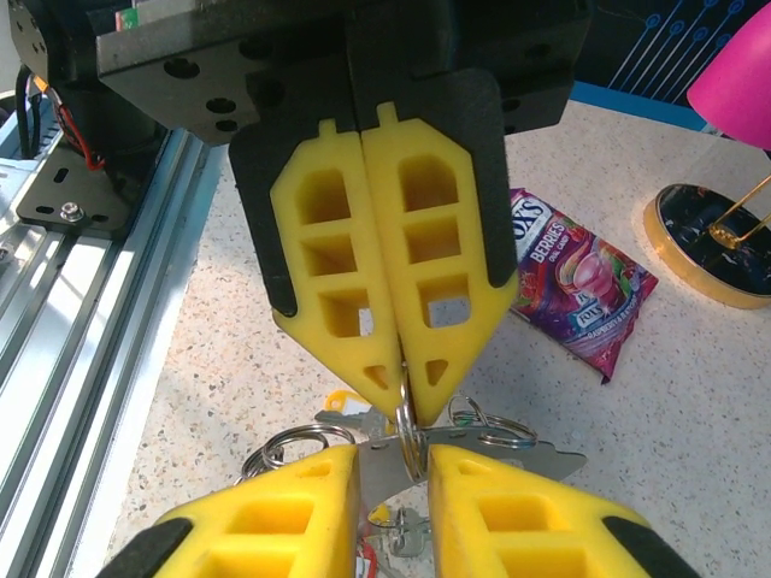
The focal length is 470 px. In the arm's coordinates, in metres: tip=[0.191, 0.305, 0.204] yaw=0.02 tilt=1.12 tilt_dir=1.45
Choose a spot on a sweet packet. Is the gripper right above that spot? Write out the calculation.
Sweet packet: at (584, 292)
Where the gripper would land: (295, 575)
Offset right in the picture ≈ 0.202 m
Offset up in the picture ≈ 0.194 m
Picture right, in the arm's axes = (cos(yaw), sin(yaw)) = (cos(0.02), sin(0.02)) = (1.000, 0.020)
Picture up, in the arm's axes = (-sin(yaw), cos(yaw)) = (-0.020, 1.000)
Move = offset right * picture right + offset up * picture up = 0.202 * (1.000, 0.020) + 0.194 * (-0.020, 1.000) = (0.198, 0.198) m
New position = tip + move = (0.191, 0.305) + (0.198, 0.198) = (0.389, 0.503) m
Distance to move = sqrt(0.198^2 + 0.198^2) = 0.280 m
Lined up (within 0.02 m)? 0.280 >= 0.02, so no
